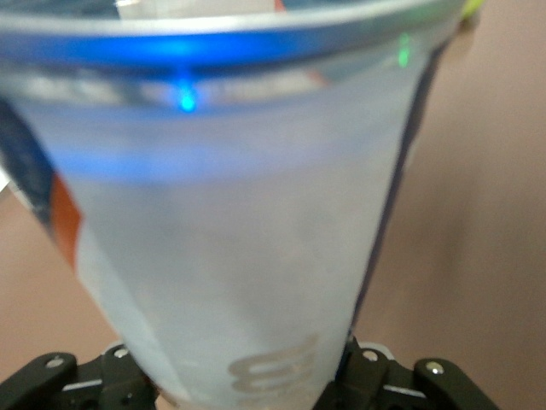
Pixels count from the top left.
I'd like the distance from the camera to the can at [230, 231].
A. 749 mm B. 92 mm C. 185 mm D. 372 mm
B
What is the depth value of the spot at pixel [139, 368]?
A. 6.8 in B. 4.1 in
B
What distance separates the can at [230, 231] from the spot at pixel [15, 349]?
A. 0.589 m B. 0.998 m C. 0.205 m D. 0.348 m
D
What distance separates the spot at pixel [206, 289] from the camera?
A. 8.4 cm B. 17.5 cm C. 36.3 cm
A
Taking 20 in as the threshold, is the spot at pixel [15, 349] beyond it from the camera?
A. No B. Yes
A
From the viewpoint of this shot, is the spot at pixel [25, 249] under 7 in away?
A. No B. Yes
A
